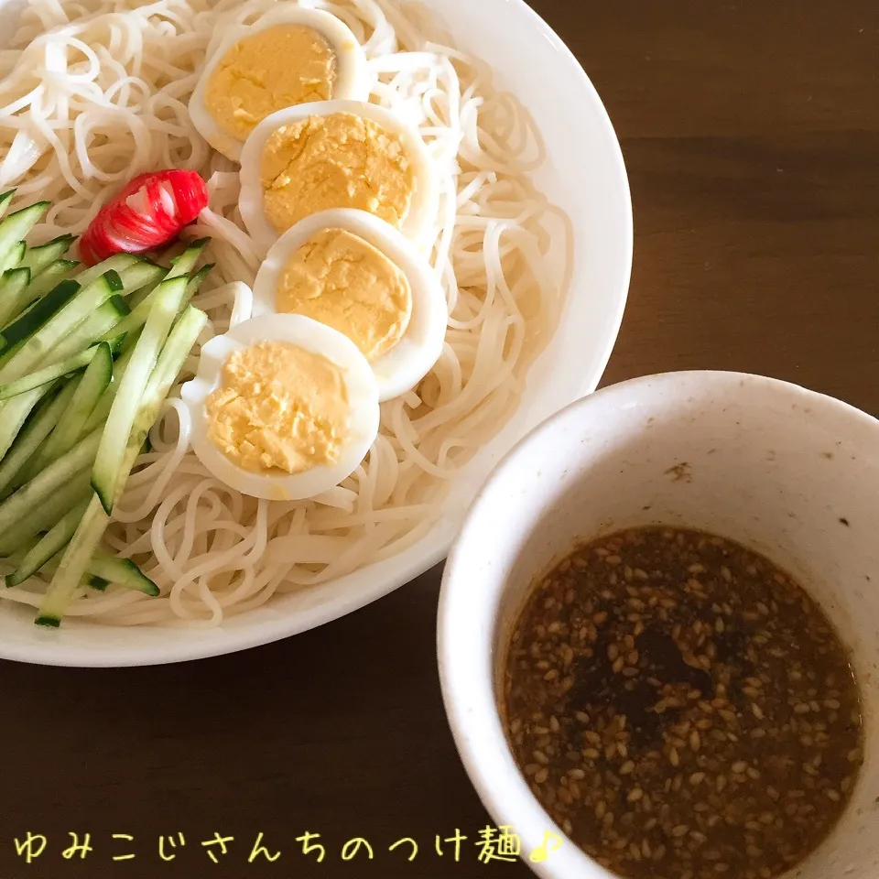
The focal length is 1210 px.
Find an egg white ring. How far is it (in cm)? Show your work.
Pixel: (328, 108)
Opposite edges: (242, 163), (436, 176)
Span in pixels = √((436 − 242)² + (176 − 163)²) = 194 px
True span ≈ 4.2 cm
Distance = focal length × true span / span in pixels = 1210 × 4.2 / 194 = 26.2 cm
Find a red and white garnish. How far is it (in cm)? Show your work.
Pixel: (145, 215)
Opposite edges: (80, 253), (203, 180)
Span in pixels = √((203 − 80)² + (253 − 180)²) = 143 px
True span ≈ 3.1 cm
Distance = focal length × true span / span in pixels = 1210 × 3.1 / 143 = 26.2 cm
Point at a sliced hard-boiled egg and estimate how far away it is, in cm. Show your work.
Pixel: (336, 170)
Opposite edges: (241, 167), (435, 172)
Span in pixels = √((435 − 241)² + (172 − 167)²) = 194 px
True span ≈ 4.2 cm
Distance = focal length × true span / span in pixels = 1210 × 4.2 / 194 = 26.2 cm
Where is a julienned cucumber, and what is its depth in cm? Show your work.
Pixel: (140, 429)
Opposite edges: (44, 624), (195, 309)
Span in pixels = √((195 − 44)² + (624 − 309)²) = 349 px
True span ≈ 6.9 cm
Distance = focal length × true span / span in pixels = 1210 × 6.9 / 349 = 23.9 cm
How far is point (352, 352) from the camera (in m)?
0.24
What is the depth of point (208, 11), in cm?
29.3
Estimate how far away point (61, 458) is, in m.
0.24
